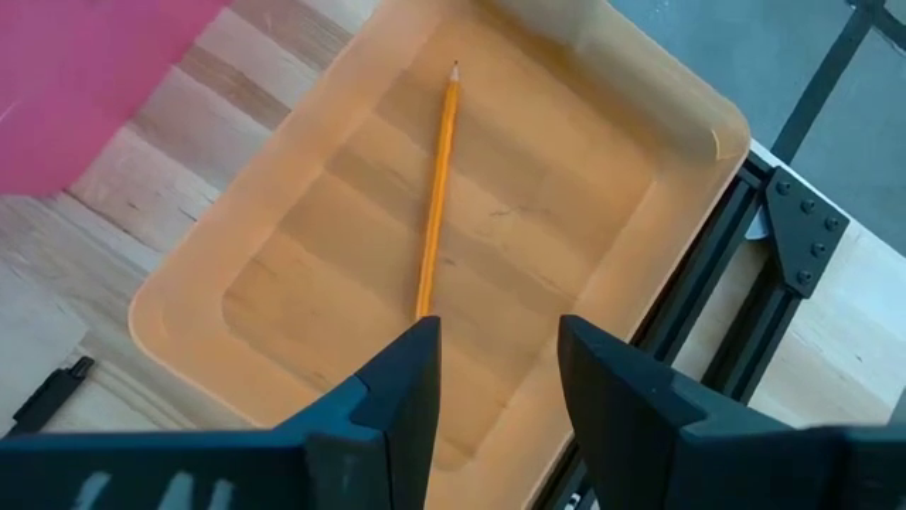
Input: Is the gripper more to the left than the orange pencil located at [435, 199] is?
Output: No
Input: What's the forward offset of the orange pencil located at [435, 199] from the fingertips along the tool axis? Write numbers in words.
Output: Seventeen centimetres
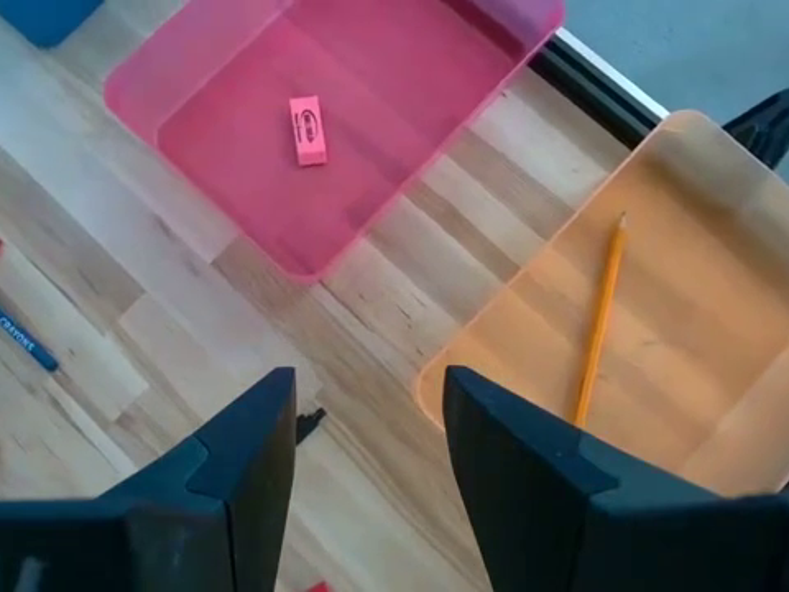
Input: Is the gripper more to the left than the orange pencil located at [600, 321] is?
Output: Yes
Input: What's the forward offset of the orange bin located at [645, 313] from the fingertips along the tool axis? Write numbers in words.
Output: Twenty-five centimetres
